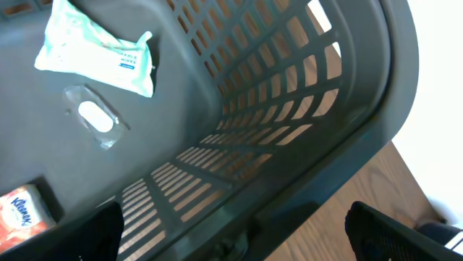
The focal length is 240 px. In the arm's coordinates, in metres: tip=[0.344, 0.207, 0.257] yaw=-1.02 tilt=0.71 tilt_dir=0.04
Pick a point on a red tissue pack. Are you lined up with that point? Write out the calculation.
Red tissue pack: at (26, 210)
Going straight down, the gripper lands at: (230, 214)
Error right in the image ~ -0.143 m
Error up in the image ~ -0.033 m
Image right, in the arm's axes = (cos(yaw), sin(yaw)) = (cos(-1.02), sin(-1.02)) = (0.523, -0.852)
Image up, in the arm's axes = (-sin(yaw), cos(yaw)) = (0.852, 0.523)
Move = error right * image right + error up * image up = -0.143 * (0.523, -0.852) + (-0.033) * (0.852, 0.523) = (-0.103, 0.105) m
Target = tip + move = (0.344, 0.207) + (-0.103, 0.105) = (0.241, 0.312) m
Distance to move = sqrt((-0.103)**2 + 0.105**2) = 0.147 m
Lined up (within 0.02 m)? 0.147 >= 0.02, so no
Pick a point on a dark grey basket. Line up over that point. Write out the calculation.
Dark grey basket: at (340, 138)
Going straight down, the gripper lands at: (230, 214)
Error right in the image ~ 0.056 m
Error up in the image ~ 0.034 m
Image right, in the arm's axes = (cos(yaw), sin(yaw)) = (cos(-1.02), sin(-1.02)) = (0.523, -0.852)
Image up, in the arm's axes = (-sin(yaw), cos(yaw)) = (0.852, 0.523)
Move = error right * image right + error up * image up = 0.056 * (0.523, -0.852) + 0.034 * (0.852, 0.523) = (0.058, -0.030) m
Target = tip + move = (0.344, 0.207) + (0.058, -0.030) = (0.402, 0.177) m
Distance to move = sqrt(0.058**2 + (-0.030)**2) = 0.065 m
Already lined up (within 0.02 m)? 0.065 >= 0.02, so no
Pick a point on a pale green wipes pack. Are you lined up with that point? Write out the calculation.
Pale green wipes pack: at (98, 50)
Going straight down, the gripper lands at: (230, 214)
Error right in the image ~ -0.087 m
Error up in the image ~ 0.157 m
Image right, in the arm's axes = (cos(yaw), sin(yaw)) = (cos(-1.02), sin(-1.02)) = (0.523, -0.852)
Image up, in the arm's axes = (-sin(yaw), cos(yaw)) = (0.852, 0.523)
Move = error right * image right + error up * image up = -0.087 * (0.523, -0.852) + 0.157 * (0.852, 0.523) = (0.088, 0.156) m
Target = tip + move = (0.344, 0.207) + (0.088, 0.156) = (0.432, 0.363) m
Distance to move = sqrt(0.088**2 + 0.156**2) = 0.179 m
Lined up (within 0.02 m)? 0.179 >= 0.02, so no
